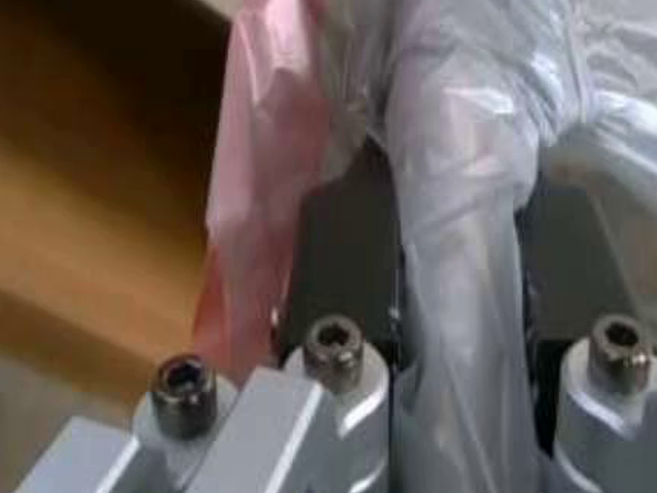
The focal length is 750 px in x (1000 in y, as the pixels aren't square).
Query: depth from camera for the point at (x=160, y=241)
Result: 55.1 centimetres
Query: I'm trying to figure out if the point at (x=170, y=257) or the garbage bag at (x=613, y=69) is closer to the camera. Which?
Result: The garbage bag at (x=613, y=69)
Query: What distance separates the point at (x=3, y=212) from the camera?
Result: 48.7 centimetres
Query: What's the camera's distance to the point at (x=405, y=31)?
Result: 14.0 centimetres
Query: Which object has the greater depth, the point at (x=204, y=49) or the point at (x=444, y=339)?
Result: The point at (x=204, y=49)
